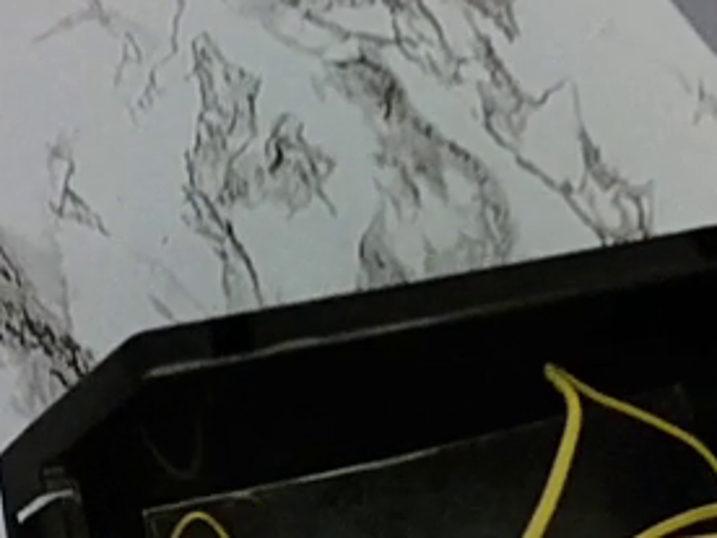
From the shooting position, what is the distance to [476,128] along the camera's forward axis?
265 mm

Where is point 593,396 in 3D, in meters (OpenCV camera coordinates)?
(0.058, 0.032, 0.216)

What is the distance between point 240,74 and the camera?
0.268m

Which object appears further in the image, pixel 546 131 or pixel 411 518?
pixel 546 131

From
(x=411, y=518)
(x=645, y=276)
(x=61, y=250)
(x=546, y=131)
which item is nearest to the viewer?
(x=645, y=276)

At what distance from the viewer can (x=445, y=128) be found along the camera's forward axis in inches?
10.40

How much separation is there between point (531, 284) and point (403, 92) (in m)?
0.127

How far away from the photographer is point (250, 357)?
0.488ft

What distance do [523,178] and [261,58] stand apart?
8.8 cm

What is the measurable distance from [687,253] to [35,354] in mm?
161

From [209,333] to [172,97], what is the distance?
0.435 feet

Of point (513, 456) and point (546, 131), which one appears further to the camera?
point (546, 131)

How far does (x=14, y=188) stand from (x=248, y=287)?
7.6cm

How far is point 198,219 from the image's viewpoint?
9.64 inches

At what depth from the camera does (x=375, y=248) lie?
24.5cm

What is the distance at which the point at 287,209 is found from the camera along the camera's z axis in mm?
248

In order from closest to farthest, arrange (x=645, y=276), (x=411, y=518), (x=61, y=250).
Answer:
(x=645, y=276) → (x=411, y=518) → (x=61, y=250)

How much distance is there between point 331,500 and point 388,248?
7.2 centimetres

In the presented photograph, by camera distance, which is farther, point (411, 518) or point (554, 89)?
point (554, 89)

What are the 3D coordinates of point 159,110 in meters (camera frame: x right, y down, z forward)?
(-0.059, -0.047, 0.261)

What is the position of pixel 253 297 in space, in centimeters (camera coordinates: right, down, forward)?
(-2.8, 0.7, 23.5)

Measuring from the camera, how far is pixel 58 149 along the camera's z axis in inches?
9.92

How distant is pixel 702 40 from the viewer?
291 millimetres
